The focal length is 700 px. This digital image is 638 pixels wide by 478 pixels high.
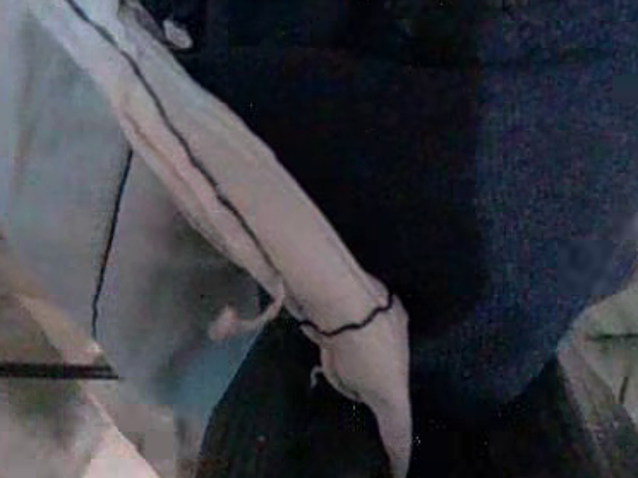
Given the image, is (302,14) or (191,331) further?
(191,331)

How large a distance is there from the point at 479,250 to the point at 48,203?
0.07m

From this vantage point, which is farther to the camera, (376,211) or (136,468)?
(136,468)

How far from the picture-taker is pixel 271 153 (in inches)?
2.69

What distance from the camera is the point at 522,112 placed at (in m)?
0.06

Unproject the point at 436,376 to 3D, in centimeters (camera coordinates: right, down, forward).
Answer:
(1.1, 1.3, 6.5)

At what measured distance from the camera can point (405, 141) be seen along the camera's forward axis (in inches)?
2.58

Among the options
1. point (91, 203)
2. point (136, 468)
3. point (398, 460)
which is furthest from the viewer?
point (136, 468)

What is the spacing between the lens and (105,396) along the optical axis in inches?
31.88

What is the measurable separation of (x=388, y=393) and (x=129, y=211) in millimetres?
47

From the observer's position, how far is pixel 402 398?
0.06 metres

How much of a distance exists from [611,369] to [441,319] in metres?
0.49

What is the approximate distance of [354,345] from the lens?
0.200 feet

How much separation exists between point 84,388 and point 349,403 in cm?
81.6

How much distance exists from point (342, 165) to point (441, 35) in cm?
1.6

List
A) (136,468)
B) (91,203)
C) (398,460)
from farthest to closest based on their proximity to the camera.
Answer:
1. (136,468)
2. (91,203)
3. (398,460)

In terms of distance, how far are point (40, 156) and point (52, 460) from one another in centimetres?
74.9

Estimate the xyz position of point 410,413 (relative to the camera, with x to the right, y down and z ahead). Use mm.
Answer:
(9, 16, 66)

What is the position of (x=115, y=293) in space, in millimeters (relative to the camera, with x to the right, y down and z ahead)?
(-30, 8, 105)

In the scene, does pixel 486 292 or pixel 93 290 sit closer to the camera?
pixel 486 292

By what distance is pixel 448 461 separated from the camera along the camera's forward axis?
0.211 ft

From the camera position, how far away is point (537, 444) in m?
0.06

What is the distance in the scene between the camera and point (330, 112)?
0.07m
